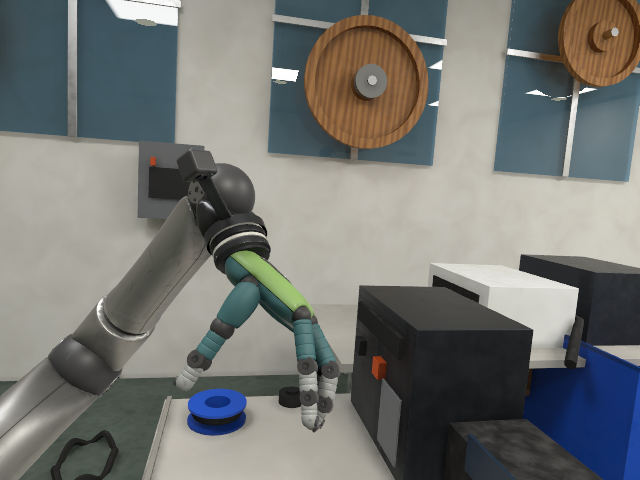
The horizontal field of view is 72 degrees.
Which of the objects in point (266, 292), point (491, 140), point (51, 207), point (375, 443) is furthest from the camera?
point (491, 140)

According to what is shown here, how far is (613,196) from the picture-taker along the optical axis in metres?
4.23

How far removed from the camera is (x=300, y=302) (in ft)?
1.32

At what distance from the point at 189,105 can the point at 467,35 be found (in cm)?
237.2

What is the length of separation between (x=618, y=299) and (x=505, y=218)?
1789mm

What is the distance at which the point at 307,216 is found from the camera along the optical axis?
365.9 centimetres

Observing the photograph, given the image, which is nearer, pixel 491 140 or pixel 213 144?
pixel 213 144

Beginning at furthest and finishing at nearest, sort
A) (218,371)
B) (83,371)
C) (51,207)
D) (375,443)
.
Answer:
(218,371), (51,207), (375,443), (83,371)

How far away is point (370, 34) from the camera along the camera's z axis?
10.926 ft

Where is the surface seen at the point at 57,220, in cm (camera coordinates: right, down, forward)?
(-194.1, -14.4, 328.3)

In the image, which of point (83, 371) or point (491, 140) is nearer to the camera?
point (83, 371)

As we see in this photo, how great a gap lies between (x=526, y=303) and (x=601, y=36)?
2.80 meters

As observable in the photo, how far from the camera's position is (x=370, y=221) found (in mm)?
3774

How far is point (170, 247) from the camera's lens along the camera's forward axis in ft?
1.64

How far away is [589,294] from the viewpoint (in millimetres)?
2303

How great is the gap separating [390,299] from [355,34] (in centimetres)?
260.0

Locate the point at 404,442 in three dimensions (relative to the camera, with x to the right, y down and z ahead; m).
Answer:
(0.211, 0.505, 1.107)

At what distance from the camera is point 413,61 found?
3391 millimetres

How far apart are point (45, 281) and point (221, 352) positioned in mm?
1425

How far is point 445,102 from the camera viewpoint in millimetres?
3778

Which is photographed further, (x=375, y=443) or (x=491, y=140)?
(x=491, y=140)

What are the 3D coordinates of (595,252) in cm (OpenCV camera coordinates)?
(265.0, 12.0, 427.1)

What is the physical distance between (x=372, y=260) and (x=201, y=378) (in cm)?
171.9
